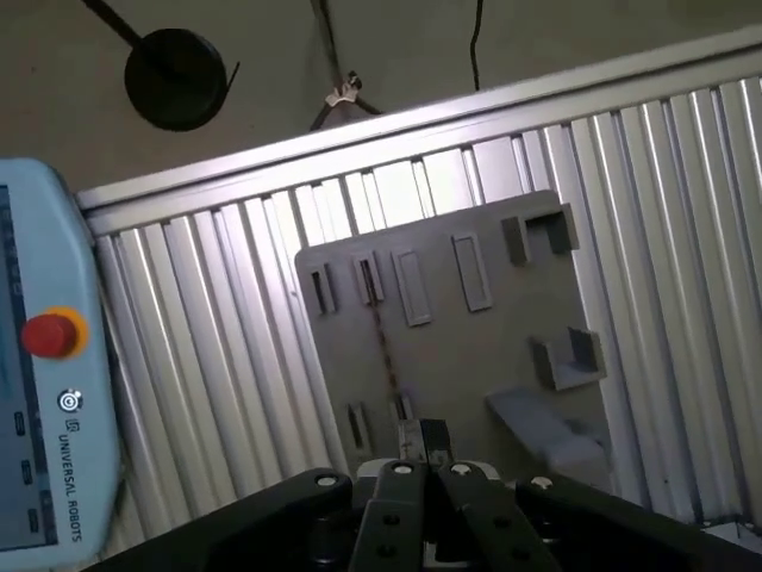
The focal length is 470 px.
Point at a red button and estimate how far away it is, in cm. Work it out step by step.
Position in the image: (49, 334)
Edge pixels: (49, 314), (49, 358)
Size in pixels = 358 - 314 = 44 px
Real size ≈ 2.9 cm
Depth = focal length * real size / size in pixels = 470 * 2.9 / 44 = 31.0 cm
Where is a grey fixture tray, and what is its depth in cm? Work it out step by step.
Position in the image: (480, 304)
Edge pixels: (326, 384), (584, 320)
Size in pixels = sqrt((584 - 326)^2 + (384 - 320)^2) = 266 px
Real size ≈ 20.6 cm
Depth = focal length * real size / size in pixels = 470 * 20.6 / 266 = 36.4 cm
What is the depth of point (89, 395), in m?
0.331
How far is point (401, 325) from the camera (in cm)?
35.8
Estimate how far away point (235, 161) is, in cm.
35.5
